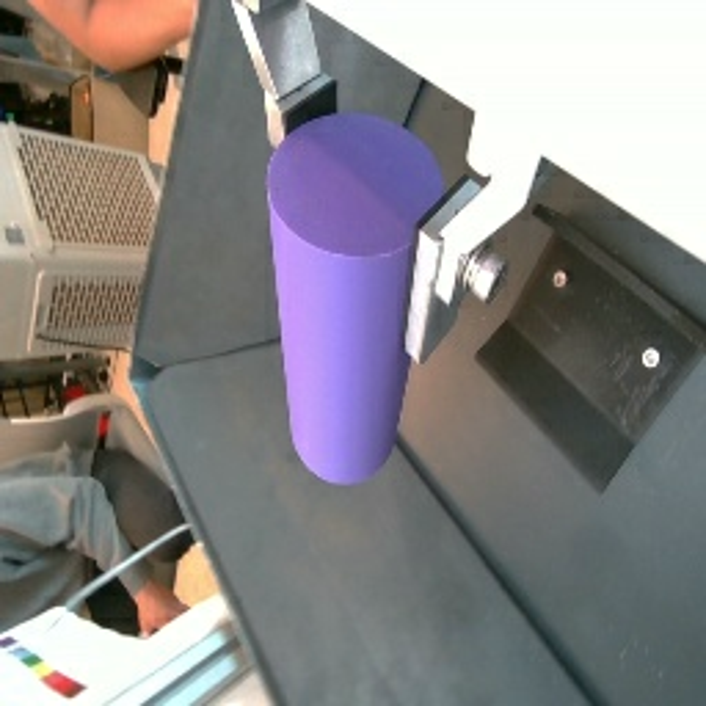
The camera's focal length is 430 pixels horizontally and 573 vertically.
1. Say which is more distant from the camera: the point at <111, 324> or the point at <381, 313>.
The point at <111, 324>.
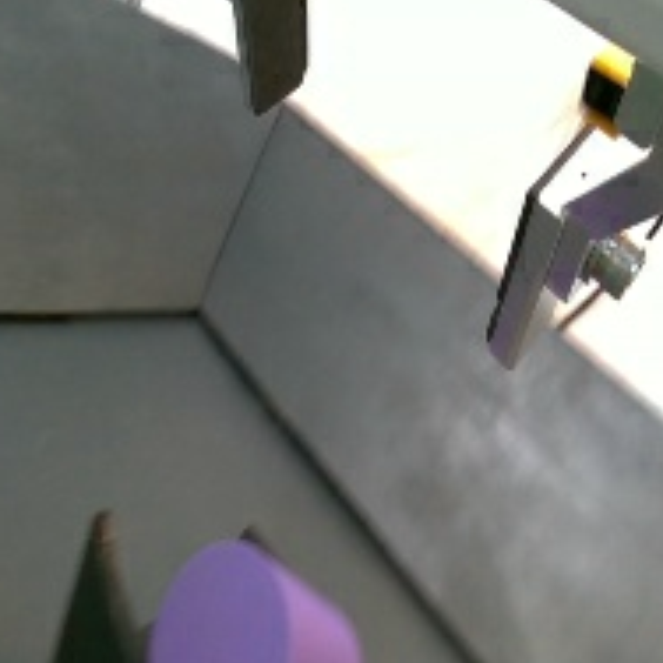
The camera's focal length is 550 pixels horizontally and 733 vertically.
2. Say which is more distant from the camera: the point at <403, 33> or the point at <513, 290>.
The point at <403, 33>.
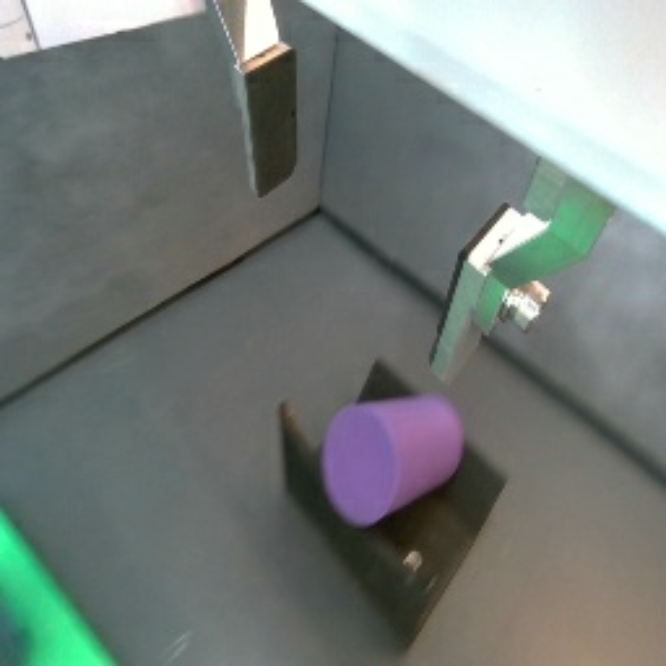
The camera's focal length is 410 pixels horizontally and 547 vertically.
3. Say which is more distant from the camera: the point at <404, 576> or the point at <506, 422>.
The point at <506, 422>.
